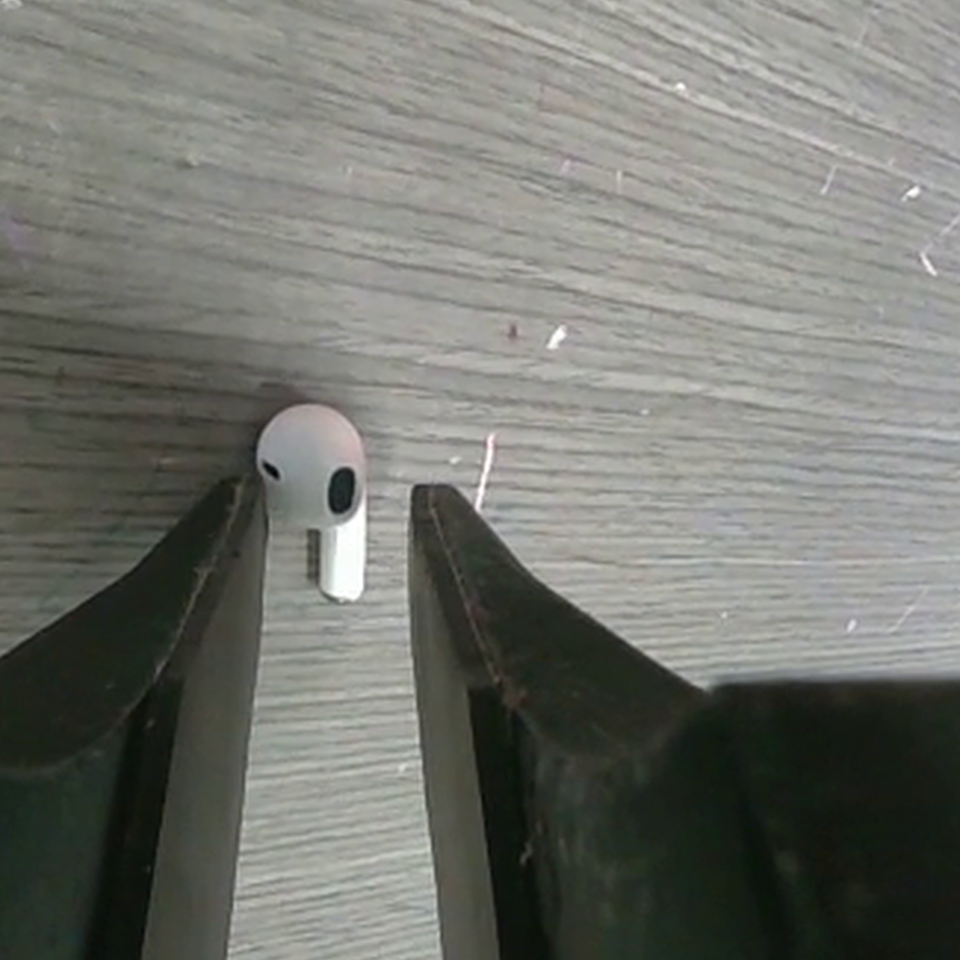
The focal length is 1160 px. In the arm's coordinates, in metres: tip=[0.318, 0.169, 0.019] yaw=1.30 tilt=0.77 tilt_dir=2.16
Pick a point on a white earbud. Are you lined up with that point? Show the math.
White earbud: at (311, 456)
Spot straight below the gripper: (324, 500)
Offset right in the picture: about -0.001 m
Offset up in the picture: about 0.006 m
Picture right, in the arm's axes = (cos(yaw), sin(yaw)) = (cos(1.30), sin(1.30)) = (0.267, 0.964)
Picture up, in the arm's axes = (-sin(yaw), cos(yaw)) = (-0.964, 0.267)
Move = offset right * picture right + offset up * picture up = -0.001 * (0.267, 0.964) + 0.006 * (-0.964, 0.267) = (-0.006, 0.001) m
Target = tip + move = (0.318, 0.169) + (-0.006, 0.001) = (0.312, 0.170) m
Distance to move = sqrt((-0.006)^2 + 0.001^2) = 0.006 m
Lined up (within 0.02 m)? 0.006 < 0.02, so yes
